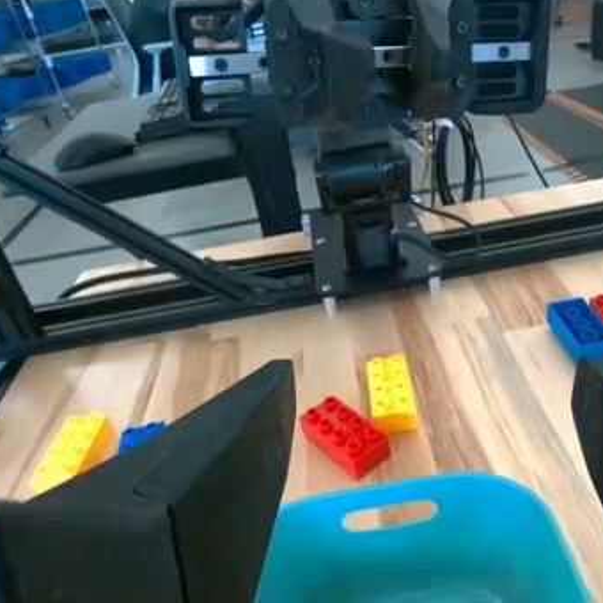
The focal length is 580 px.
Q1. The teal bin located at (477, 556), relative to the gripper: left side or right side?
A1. Right

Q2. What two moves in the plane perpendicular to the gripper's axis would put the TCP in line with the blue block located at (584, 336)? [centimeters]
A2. Right by 15.0 centimeters; down by 14.4 centimeters

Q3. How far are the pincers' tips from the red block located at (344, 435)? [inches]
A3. 11.7 inches

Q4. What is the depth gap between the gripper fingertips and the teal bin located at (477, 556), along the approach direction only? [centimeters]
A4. 13.0 centimeters

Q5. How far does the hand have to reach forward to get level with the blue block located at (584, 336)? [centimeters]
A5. 31.7 centimeters

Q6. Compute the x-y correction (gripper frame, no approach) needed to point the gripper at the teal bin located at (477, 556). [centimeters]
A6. Right by 3.9 centimeters; down by 17.9 centimeters

